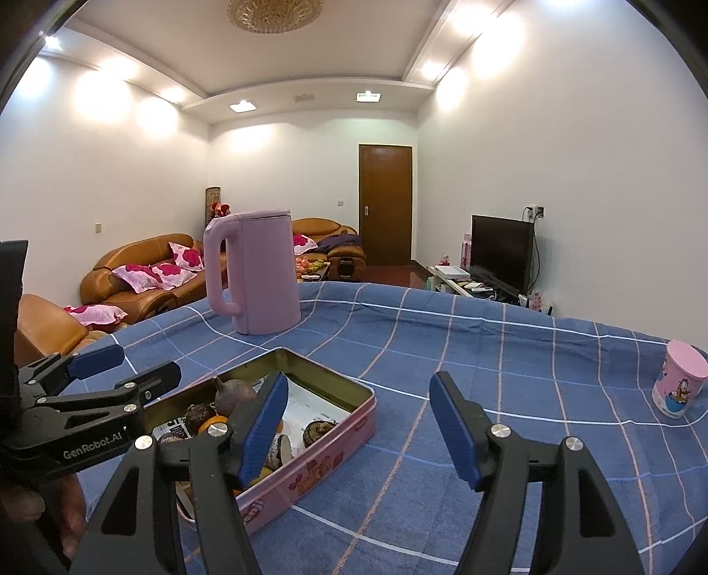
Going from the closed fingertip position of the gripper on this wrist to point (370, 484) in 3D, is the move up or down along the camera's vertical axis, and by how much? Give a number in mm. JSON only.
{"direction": "down", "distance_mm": 112}

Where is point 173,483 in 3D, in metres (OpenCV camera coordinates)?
(-0.063, 0.061, 0.061)

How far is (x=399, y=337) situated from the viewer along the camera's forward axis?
1.412 ft

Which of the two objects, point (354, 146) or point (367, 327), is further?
point (354, 146)

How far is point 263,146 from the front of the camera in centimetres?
371.3

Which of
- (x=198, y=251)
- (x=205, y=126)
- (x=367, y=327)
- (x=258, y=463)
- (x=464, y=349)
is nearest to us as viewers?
(x=258, y=463)

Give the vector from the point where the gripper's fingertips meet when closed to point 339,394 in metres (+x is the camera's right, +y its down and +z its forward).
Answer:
(-0.021, 0.063, 0.158)

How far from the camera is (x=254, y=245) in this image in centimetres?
41.6

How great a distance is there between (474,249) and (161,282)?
8.802 ft

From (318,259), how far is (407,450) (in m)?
2.958

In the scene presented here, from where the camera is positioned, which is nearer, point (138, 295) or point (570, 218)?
point (570, 218)

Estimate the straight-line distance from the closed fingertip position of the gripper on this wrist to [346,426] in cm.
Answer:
10.2

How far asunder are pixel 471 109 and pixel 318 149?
2.611m

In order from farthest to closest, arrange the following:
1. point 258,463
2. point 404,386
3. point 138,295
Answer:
point 138,295, point 404,386, point 258,463

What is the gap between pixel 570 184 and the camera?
3.347 feet

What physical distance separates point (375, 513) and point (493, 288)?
1.831 meters

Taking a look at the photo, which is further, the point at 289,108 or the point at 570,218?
the point at 289,108

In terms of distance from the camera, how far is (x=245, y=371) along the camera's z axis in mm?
289

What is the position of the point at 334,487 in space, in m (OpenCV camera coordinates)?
(-0.019, 0.150, 0.186)

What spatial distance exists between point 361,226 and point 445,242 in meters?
1.617

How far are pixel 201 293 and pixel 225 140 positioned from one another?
10.217 feet

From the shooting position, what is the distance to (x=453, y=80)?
212.4 centimetres

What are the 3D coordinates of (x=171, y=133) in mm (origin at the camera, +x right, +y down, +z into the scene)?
(-2575, -2369, 2544)

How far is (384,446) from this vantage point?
0.231 metres

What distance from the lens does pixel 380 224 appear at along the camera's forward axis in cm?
426.2

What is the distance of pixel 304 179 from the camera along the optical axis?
3.934 meters

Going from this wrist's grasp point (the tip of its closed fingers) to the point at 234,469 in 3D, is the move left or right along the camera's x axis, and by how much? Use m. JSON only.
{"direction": "left", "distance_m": 0.038}
